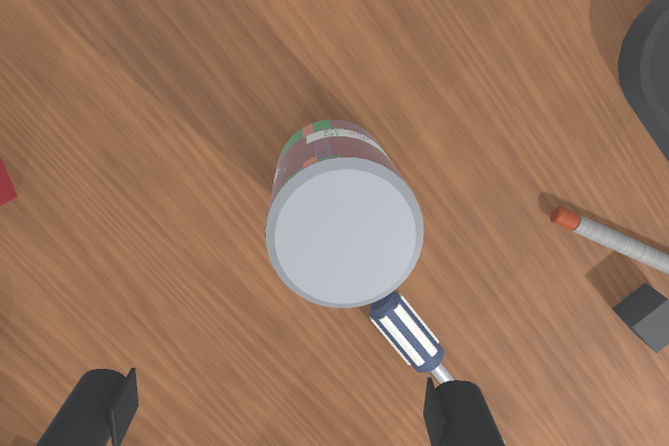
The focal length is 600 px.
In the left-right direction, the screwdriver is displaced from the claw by 6.5 centimeters right.
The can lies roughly 11.6 centimeters from the fingertips.
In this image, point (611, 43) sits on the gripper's right.
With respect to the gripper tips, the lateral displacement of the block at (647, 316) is 21.0 centimeters right.
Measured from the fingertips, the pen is 29.8 centimeters away.
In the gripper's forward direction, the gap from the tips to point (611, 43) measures 24.1 centimeters.
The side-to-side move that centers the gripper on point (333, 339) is 1.9 centimeters right.
